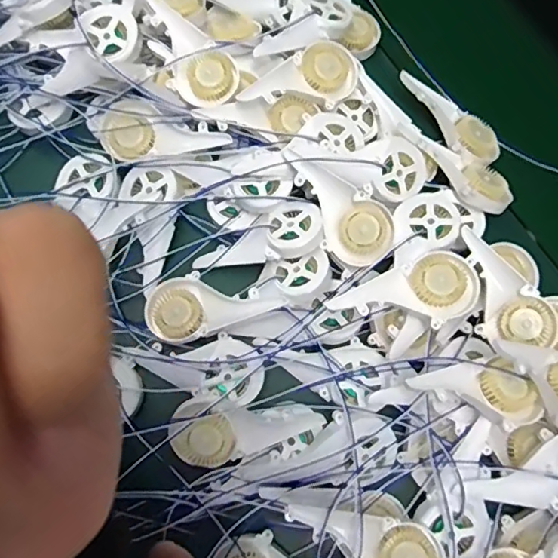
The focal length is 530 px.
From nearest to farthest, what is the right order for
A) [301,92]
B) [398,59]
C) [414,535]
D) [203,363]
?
[414,535], [203,363], [301,92], [398,59]

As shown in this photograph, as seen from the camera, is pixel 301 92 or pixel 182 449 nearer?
pixel 182 449

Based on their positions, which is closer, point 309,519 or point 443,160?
point 309,519

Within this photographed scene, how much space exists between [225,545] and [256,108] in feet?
0.94

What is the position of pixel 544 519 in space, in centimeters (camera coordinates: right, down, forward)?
(16.3, 14.8, 32.5)

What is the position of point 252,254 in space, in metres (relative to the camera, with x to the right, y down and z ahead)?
(-0.018, -0.017, 0.360)

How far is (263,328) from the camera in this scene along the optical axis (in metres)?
0.36

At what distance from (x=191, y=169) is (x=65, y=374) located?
0.32m

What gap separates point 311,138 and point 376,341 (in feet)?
0.47

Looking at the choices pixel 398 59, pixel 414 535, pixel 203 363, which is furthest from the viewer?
pixel 398 59

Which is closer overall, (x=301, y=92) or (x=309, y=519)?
(x=309, y=519)

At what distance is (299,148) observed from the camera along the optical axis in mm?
357

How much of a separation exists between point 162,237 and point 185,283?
36mm

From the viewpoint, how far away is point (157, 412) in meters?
0.34

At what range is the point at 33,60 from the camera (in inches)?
15.51

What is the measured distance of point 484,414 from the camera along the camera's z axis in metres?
0.32

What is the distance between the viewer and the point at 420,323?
343 millimetres

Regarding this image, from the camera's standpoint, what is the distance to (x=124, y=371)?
342 mm

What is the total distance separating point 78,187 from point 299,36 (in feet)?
0.64

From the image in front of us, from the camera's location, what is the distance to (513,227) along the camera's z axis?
383mm

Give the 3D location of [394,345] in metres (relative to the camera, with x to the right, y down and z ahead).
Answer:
(0.074, 0.042, 0.337)

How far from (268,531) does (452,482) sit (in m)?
0.11

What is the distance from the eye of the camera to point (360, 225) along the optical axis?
0.35 m
